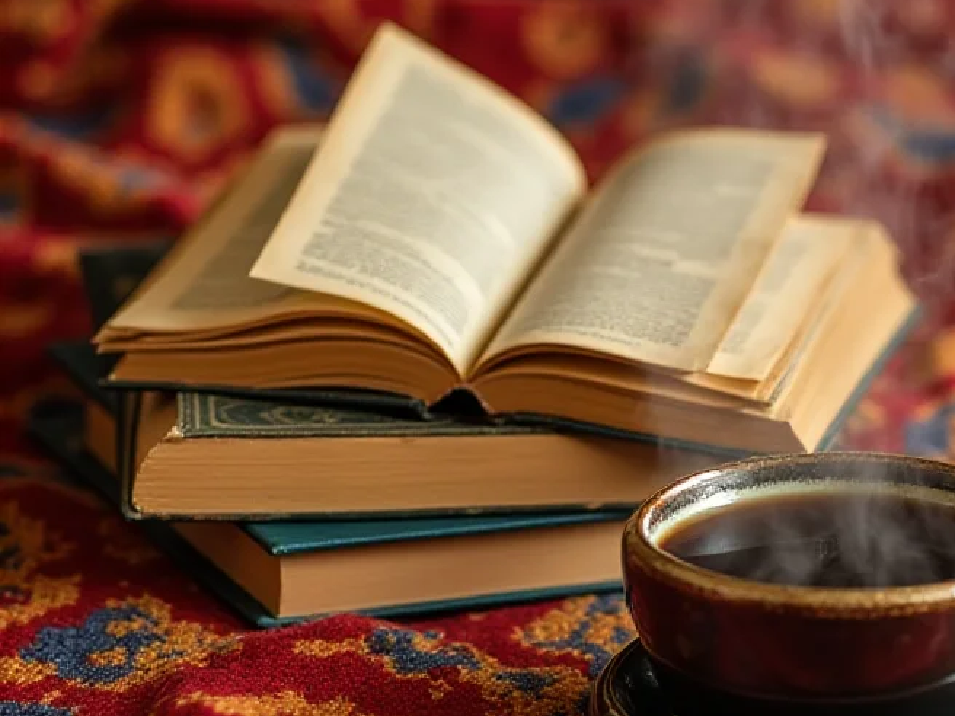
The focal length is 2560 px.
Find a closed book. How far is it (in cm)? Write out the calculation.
Pixel: (357, 547)
Edge pixels: (29, 430), (615, 587)
Size in the image = sqrt((615 - 29)**2 + (587 - 430)**2) = 607 px
Actual size ~ 17.8 cm
Depth = focal length * actual size / size in the image = 2560 * 17.8 / 607 = 75.1 cm
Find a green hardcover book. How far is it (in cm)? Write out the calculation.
Pixel: (341, 446)
Edge pixels: (67, 370), (719, 457)
Size in the image = sqrt((719 - 67)**2 + (457 - 370)**2) = 658 px
Actual size ~ 19.3 cm
Depth = focal length * actual size / size in the image = 2560 * 19.3 / 658 = 75.1 cm
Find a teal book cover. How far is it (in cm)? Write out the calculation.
Pixel: (286, 539)
Edge pixels: (32, 434), (617, 587)
Size in the image = sqrt((617 - 32)**2 + (587 - 434)**2) = 605 px
Actual size ~ 18.6 cm
Depth = focal length * actual size / size in the image = 2560 * 18.6 / 605 = 78.7 cm
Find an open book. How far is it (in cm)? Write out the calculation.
Pixel: (526, 271)
Edge pixels: (176, 248), (910, 300)
Size in the image = sqrt((910 - 176)**2 + (300 - 248)**2) = 736 px
Actual size ~ 23.0 cm
Depth = focal length * actual size / size in the image = 2560 * 23.0 / 736 = 80.0 cm
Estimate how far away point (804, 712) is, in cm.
59.8
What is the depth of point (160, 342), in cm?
78.2
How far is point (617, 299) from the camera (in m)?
0.781
